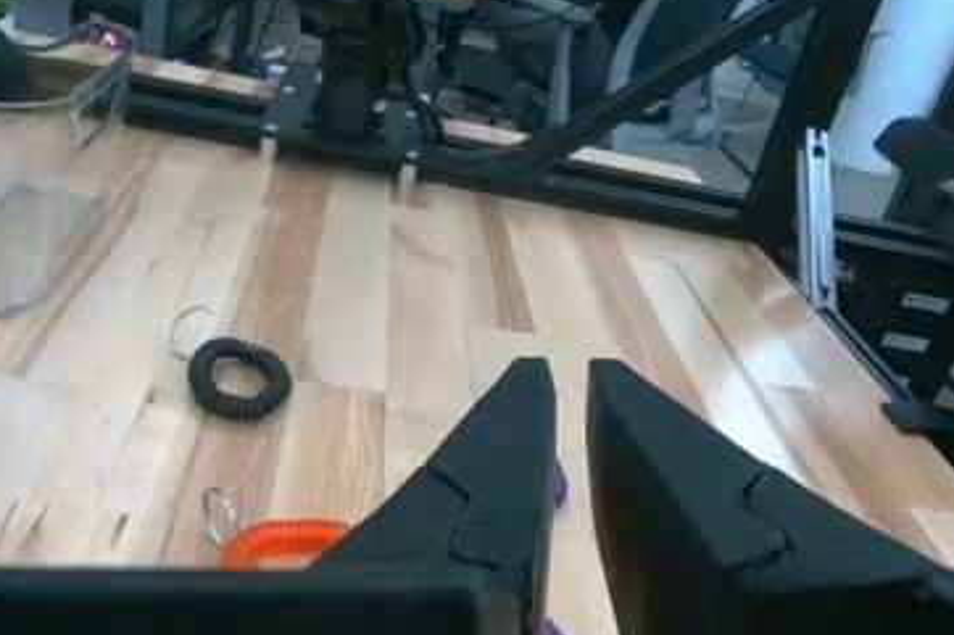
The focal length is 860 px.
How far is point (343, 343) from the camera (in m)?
0.44
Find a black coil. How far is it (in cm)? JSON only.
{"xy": [235, 407], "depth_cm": 36.4}
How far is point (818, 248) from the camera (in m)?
0.66
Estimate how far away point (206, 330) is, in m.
0.42
